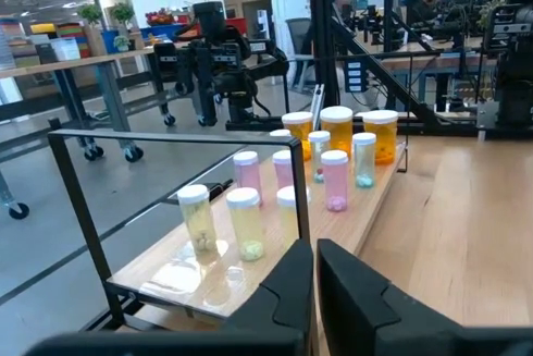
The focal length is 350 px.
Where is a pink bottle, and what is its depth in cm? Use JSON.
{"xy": [334, 158], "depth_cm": 35.5}
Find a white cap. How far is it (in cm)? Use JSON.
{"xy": [242, 197], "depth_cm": 29.3}
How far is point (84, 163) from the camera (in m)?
3.344
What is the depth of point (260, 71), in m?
0.985
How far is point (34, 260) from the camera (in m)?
1.661
